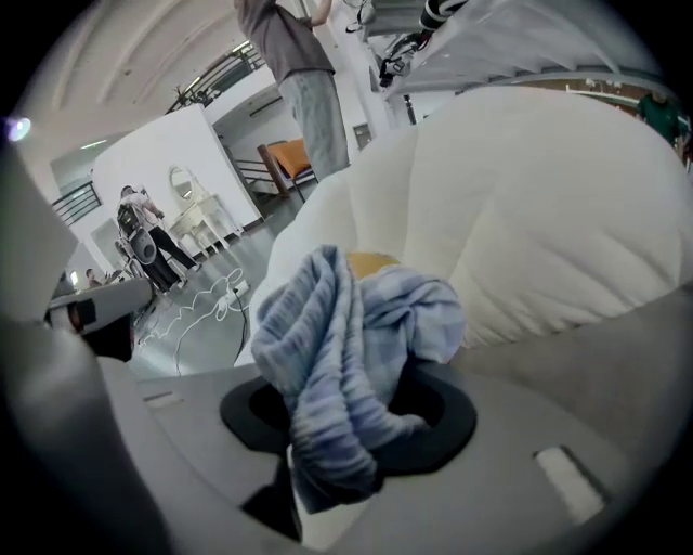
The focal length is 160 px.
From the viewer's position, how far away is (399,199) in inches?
12.84

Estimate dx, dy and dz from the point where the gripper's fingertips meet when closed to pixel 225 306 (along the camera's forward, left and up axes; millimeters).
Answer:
(743, 742, -147)

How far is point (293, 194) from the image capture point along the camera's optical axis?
3.253 m

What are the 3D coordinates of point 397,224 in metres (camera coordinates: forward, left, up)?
(0.343, -0.108, 0.106)

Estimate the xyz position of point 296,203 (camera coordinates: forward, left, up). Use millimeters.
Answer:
(2426, 839, 1120)

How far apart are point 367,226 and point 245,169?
13.060 ft

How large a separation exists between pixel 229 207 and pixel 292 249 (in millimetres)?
2346

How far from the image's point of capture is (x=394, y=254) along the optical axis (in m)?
0.368

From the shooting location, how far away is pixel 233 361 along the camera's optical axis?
0.568 meters

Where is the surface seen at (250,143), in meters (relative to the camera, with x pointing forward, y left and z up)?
(3.001, 2.389, 3.164)

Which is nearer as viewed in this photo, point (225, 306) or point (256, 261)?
point (225, 306)

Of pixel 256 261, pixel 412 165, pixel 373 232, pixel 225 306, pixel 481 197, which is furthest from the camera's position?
pixel 256 261

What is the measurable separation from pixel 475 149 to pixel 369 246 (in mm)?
299

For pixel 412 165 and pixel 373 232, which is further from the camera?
pixel 373 232

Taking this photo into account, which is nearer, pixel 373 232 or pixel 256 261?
pixel 373 232

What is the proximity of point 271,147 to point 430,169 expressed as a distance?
1491 millimetres

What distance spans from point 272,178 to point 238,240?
1.761 m

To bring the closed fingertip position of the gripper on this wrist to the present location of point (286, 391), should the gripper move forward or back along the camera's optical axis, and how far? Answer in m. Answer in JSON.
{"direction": "back", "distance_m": 0.048}

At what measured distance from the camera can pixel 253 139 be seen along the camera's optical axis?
9.681ft

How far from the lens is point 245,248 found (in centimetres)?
160.2

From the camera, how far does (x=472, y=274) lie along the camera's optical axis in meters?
0.194

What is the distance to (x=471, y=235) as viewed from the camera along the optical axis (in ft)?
0.631

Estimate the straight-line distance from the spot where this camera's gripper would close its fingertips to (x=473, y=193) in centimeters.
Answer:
25.3

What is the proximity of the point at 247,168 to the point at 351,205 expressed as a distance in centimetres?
395.0

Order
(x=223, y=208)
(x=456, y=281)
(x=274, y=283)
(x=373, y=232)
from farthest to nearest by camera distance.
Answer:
(x=223, y=208) → (x=274, y=283) → (x=373, y=232) → (x=456, y=281)

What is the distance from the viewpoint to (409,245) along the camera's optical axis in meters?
0.329

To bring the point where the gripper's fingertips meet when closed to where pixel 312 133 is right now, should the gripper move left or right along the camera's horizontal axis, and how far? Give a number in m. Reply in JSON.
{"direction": "left", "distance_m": 0.157}
